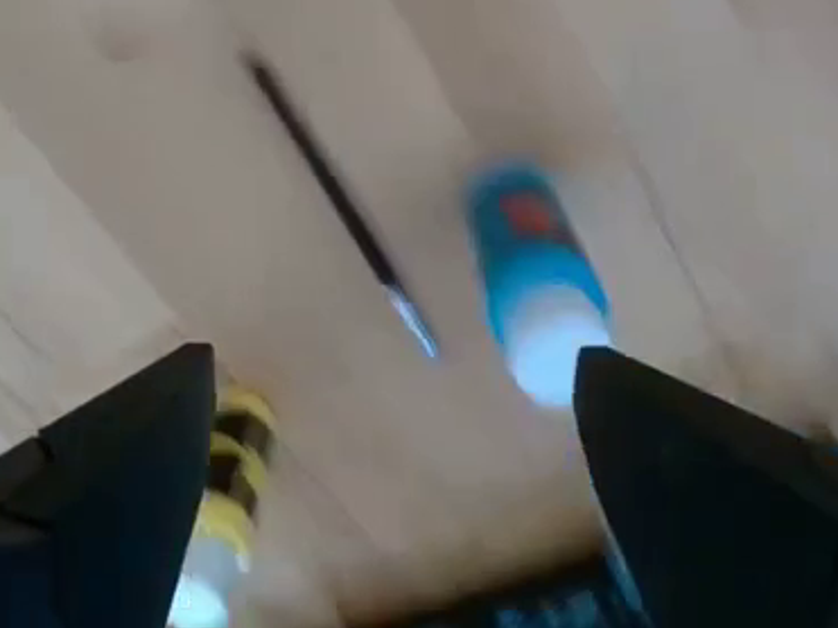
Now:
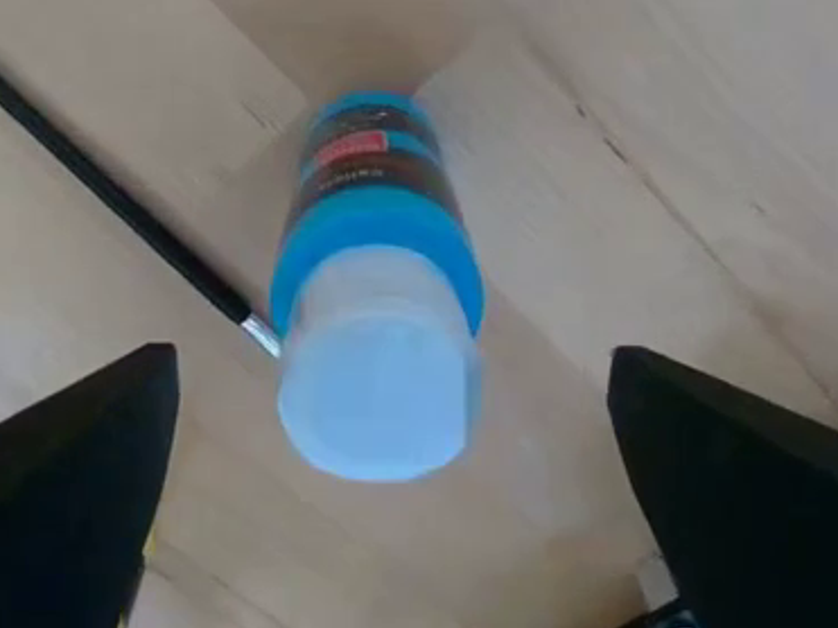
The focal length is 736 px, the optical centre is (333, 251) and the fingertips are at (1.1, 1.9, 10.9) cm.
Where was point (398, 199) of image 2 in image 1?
[570, 257]
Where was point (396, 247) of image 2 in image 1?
[570, 285]
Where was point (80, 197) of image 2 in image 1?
[314, 199]
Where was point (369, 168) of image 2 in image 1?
[548, 231]
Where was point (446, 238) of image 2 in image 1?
[591, 283]
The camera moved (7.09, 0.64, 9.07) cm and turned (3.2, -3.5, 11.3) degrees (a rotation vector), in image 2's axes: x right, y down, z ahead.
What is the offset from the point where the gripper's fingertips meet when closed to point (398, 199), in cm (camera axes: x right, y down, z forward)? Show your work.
Same point in image 1: (570, 257)
Lens distortion: small
With the camera's turn undone = (570, 257) rotated by (-3.2, 3.5, -11.3) degrees = (621, 246)
Shift in x = 621 - 398 = 223 px
Pixels from centre = 621 - 333 = 288 px
Depth = (focal length * move right - pixels from centre * move ahead) / shift = (736 * 7.09 - 288 * 9.07) / 223 = (5218.24 - 2612.16) / 223 = 2606.08 / 223 = 11.7 cm
Right of the camera = (x - centre x) * depth / focal length = (398 - 333) * 11.7 / 736 = 1.0 cm
Down from the camera = (y - centre y) * depth / focal length = (199 - 251) * 11.7 / 736 = -0.8 cm
Offset = (right, down, depth) - fingertips = (1.0, -0.8, 11.7) - (1.1, 1.9, 10.9) = (-0.1, -2.7, 0.8) cm
Between the fingers? no
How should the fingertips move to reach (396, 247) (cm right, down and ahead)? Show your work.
Same point in image 1: (570, 285)
Lens distortion: small
With the camera's turn undone = (570, 285) rotated by (-3.2, 3.5, -11.3) degrees = (627, 274)
Shift in x = 627 - 396 = 231 px
Pixels from centre = 627 - 333 = 294 px
Depth = (focal length * move right - pixels from centre * move ahead) / shift = (736 * 7.09 - 294 * 9.07) / 231 = (5218.24 - 2666.58) / 231 = 2551.66 / 231 = 11.0 cm
Right of the camera = (x - centre x) * depth / focal length = (396 - 333) * 11.0 / 736 = 0.9 cm
Down from the camera = (y - centre y) * depth / focal length = (247 - 251) * 11.0 / 736 = -0.1 cm
Offset = (right, down, depth) - fingertips = (0.9, -0.1, 11.0) - (1.1, 1.9, 10.9) = (-0.2, -2.0, 0.1) cm
Between the fingers? maybe
